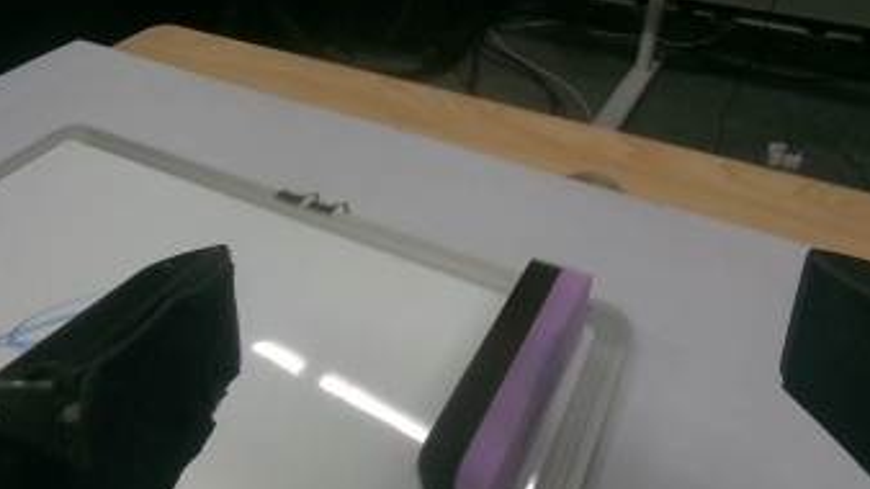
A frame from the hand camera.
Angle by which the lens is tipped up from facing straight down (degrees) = 45 deg
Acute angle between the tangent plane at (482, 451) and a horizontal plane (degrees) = 8 deg
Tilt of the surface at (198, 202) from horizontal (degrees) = 1 deg
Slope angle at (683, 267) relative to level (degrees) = 0 deg
